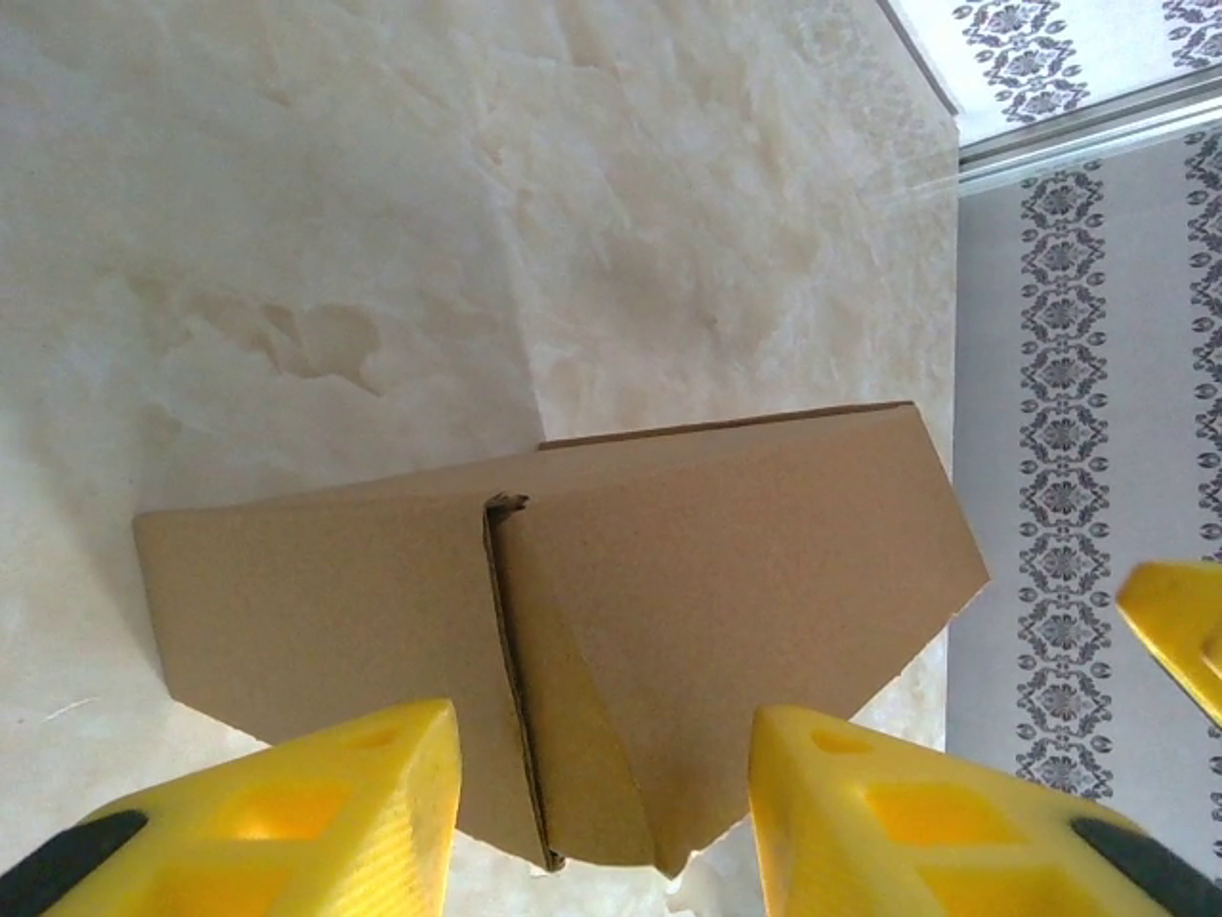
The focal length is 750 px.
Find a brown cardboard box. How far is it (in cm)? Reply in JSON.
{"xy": [669, 581], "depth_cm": 11.7}
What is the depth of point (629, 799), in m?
0.099
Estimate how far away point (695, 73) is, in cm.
40.2
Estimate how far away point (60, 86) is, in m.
0.191
